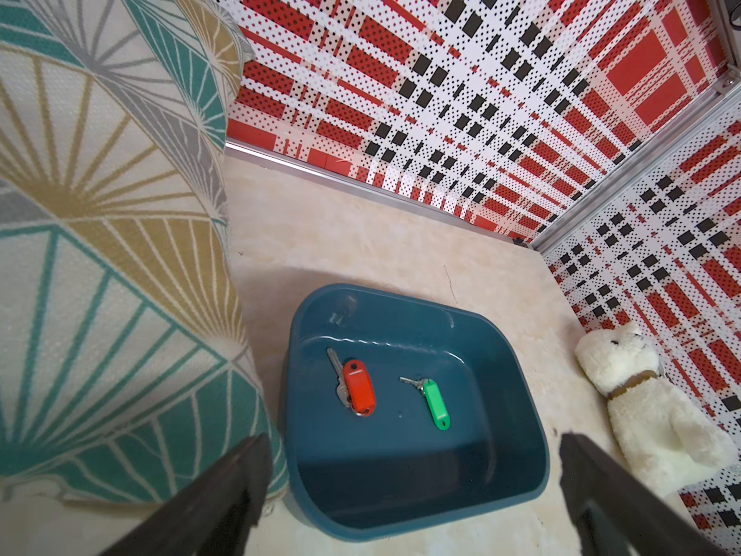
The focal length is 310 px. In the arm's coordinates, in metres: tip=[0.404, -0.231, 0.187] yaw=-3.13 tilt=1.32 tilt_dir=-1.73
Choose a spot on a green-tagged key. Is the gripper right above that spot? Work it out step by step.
Green-tagged key: pixel (424, 385)
Going straight down, the gripper lands at: (259, 538)
Offset right in the image ≈ 0.125 m
Offset up in the image ≈ 0.128 m
Image right, in the arm's axes = (cos(yaw), sin(yaw)) = (cos(-3.13), sin(-3.13)) = (-1.000, -0.012)
Image up, in the arm's axes = (-sin(yaw), cos(yaw)) = (0.012, -1.000)
Move = offset right × image right + offset up × image up = 0.125 × (-1.000, -0.012) + 0.128 × (0.012, -1.000) = (-0.123, -0.130) m
New position = tip + move = (0.404, -0.231) + (-0.123, -0.130) = (0.281, -0.361) m
Length of the move = √((-0.123)² + (-0.130)²) = 0.179 m
Lined up (within 0.02 m)? 0.179 ≥ 0.02, so no
